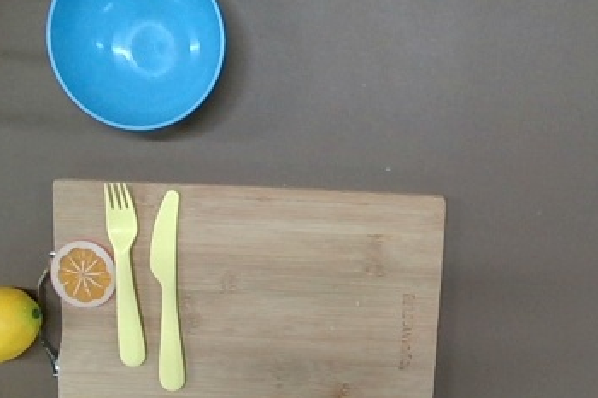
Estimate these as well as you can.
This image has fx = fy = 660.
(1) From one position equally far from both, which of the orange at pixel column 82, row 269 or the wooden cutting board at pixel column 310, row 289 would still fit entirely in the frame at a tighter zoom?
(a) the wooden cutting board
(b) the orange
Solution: (b)
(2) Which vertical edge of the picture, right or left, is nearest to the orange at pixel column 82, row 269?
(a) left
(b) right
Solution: (a)
